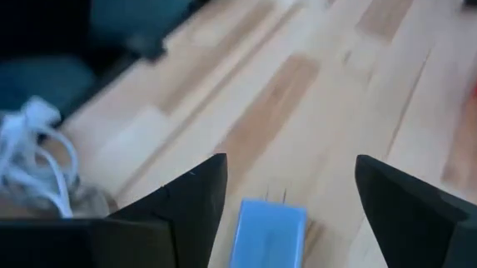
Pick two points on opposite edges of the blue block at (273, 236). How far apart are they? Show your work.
Real size ~ 4.4 cm
Endpoints: (236, 233), (304, 239)
Size in pixels = sqrt((304 - 236)**2 + (239 - 233)**2) = 68 px
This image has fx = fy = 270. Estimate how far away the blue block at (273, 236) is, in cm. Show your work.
Depth = focal length * real size / size in pixels = 270 * 4.4 / 68 = 17.5 cm
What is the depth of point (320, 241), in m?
0.196
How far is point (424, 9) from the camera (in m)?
0.348
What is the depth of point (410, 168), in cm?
22.7
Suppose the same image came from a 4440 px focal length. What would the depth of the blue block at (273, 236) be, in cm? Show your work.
Depth = focal length * real size / size in pixels = 4440 * 4.4 / 68 = 287.3 cm
